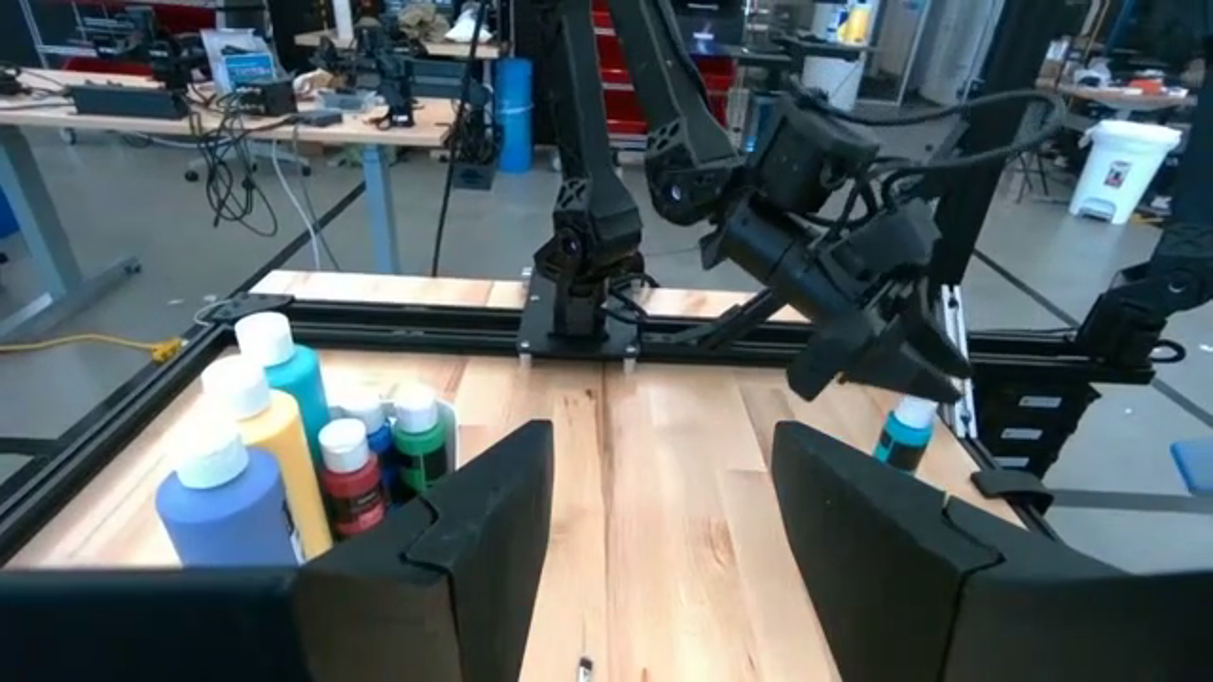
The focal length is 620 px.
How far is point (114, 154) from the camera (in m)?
3.93
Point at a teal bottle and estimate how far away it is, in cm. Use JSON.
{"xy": [268, 343], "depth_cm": 34.2}
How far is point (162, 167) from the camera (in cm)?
379.1
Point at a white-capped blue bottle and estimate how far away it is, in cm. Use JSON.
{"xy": [903, 444], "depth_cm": 46.4}
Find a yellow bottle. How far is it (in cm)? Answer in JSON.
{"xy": [262, 410], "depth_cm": 31.8}
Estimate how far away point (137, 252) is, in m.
2.76
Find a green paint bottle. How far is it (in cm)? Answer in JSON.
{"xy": [419, 432], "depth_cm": 39.4}
